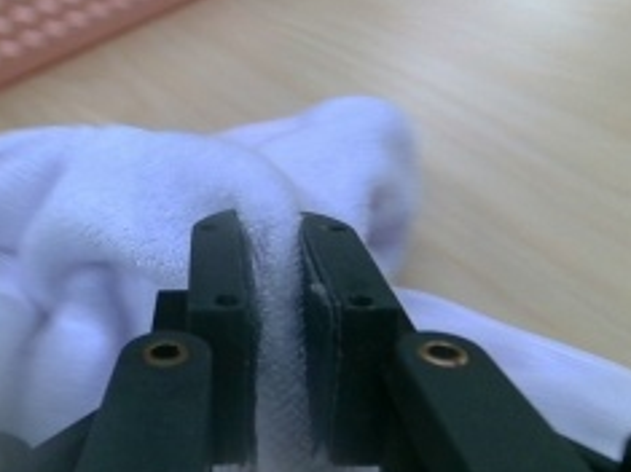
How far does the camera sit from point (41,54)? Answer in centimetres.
32.9 centimetres
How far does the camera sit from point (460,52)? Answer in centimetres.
34.1 centimetres
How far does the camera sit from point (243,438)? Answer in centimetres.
7.9 centimetres
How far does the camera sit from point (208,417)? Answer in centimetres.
5.9 centimetres
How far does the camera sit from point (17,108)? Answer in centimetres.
31.0 centimetres
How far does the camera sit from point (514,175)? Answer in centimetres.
27.6 centimetres
